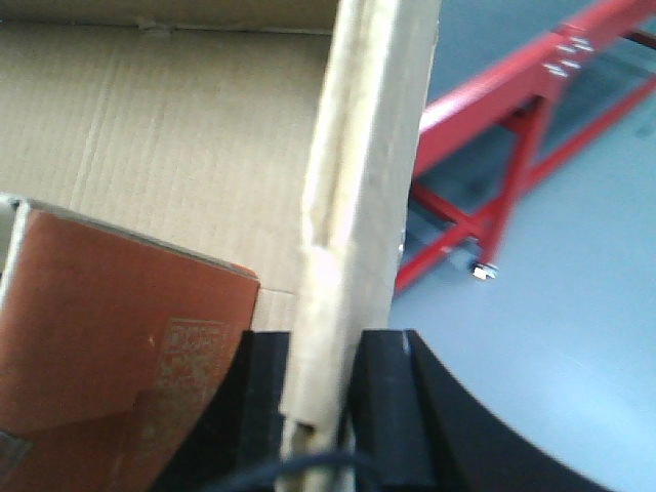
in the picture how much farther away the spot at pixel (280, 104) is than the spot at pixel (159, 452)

9.6cm

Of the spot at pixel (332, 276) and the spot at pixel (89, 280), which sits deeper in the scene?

the spot at pixel (89, 280)

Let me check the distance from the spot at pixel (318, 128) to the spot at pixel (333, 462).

5.7cm

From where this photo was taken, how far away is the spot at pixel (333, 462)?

7.6cm

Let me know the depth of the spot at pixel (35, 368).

11.7cm

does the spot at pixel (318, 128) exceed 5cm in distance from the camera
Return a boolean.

true

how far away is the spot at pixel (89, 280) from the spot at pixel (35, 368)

2.3cm

